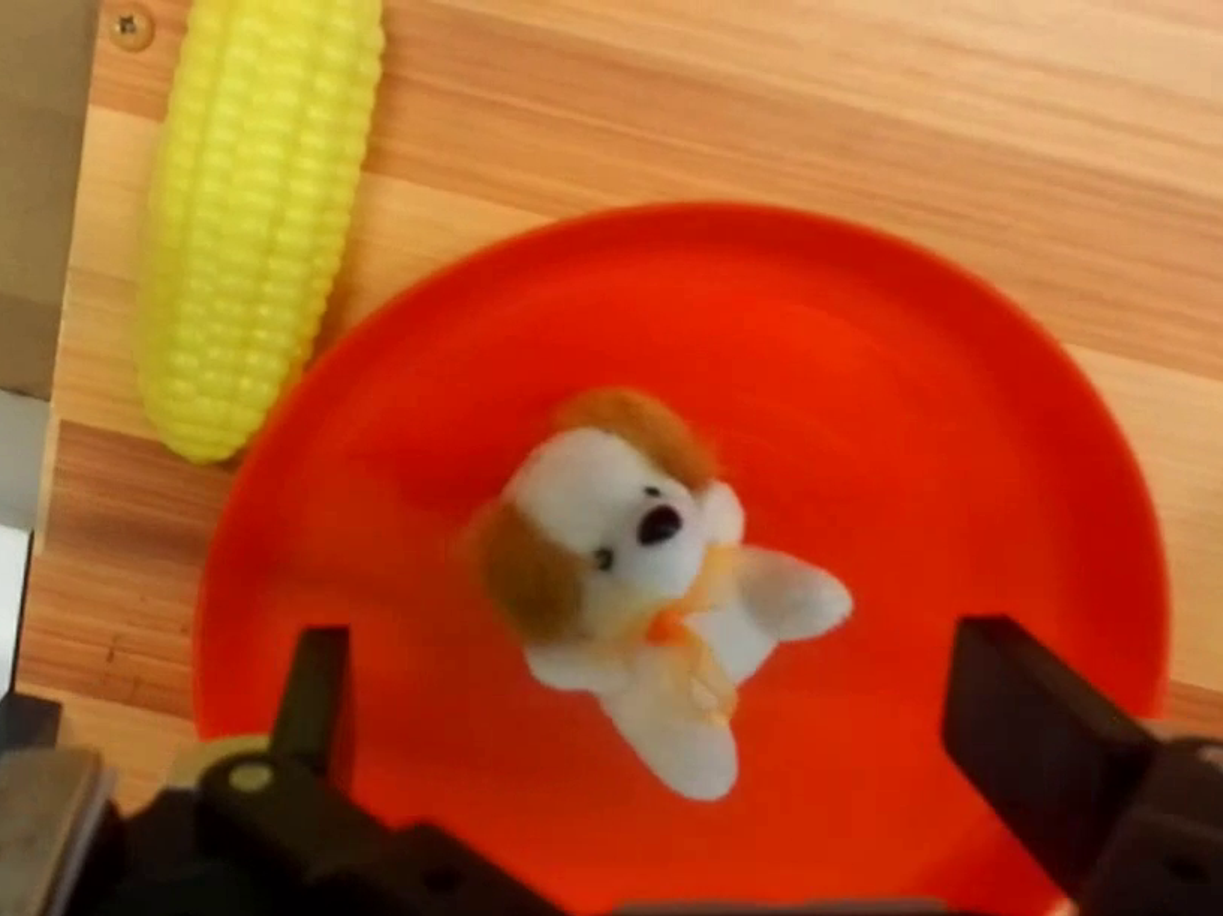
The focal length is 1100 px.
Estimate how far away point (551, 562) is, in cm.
20.5
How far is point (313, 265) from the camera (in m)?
0.190
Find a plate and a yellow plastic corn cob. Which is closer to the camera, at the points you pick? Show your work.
Plate: at (904, 421), depth ≈ 21.1 cm
Yellow plastic corn cob: at (279, 72), depth ≈ 17.2 cm
Depths: 17.2 < 21.1
Closer: yellow plastic corn cob
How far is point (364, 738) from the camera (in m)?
0.225
